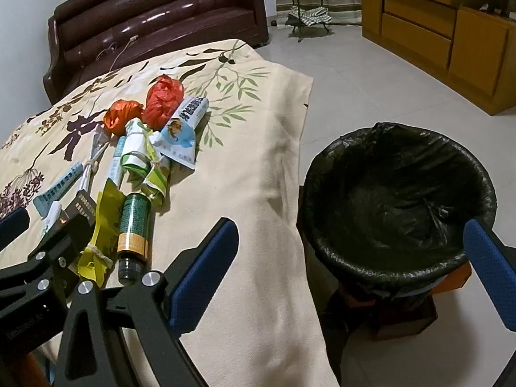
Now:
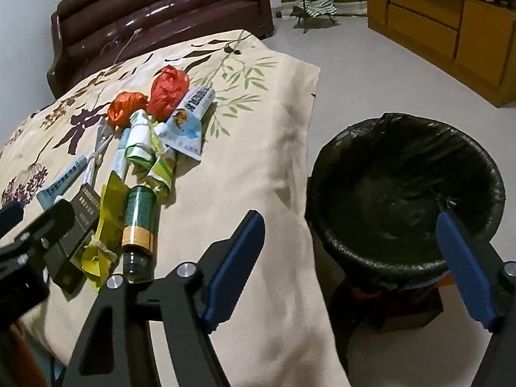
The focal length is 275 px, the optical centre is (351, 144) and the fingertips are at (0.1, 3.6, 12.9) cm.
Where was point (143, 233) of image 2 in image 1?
[138, 240]
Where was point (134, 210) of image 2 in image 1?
[130, 218]
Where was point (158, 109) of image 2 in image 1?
[153, 118]
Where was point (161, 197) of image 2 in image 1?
[155, 205]
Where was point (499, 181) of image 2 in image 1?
[491, 190]
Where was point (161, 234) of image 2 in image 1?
[156, 240]
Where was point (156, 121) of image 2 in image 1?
[151, 130]
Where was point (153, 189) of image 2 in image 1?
[147, 196]
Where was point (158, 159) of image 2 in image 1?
[153, 168]
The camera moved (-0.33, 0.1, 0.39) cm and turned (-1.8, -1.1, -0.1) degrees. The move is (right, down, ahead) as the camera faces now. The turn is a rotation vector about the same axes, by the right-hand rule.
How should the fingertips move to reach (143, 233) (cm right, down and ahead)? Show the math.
In image 1: (138, 240)
Lens distortion: too large to triangulate
Estimated depth: about 13.6 cm
Right of the camera: about -13.7 cm
Down from the camera: about 5.9 cm
Offset = (right, down, depth) - fingertips = (-13.7, 5.9, 13.6) - (0.1, 3.6, 12.9) = (-13.8, 2.3, 0.7) cm
Between the fingers? no
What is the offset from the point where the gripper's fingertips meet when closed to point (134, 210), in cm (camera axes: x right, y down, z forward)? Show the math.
In image 1: (130, 218)
Lens distortion: too large to triangulate
Estimated depth: about 14.3 cm
Right of the camera: about -15.1 cm
Down from the camera: about 4.6 cm
Offset = (right, down, depth) - fingertips = (-15.1, 4.6, 14.3) - (0.1, 3.6, 12.9) = (-15.2, 1.0, 1.4) cm
Between the fingers? no
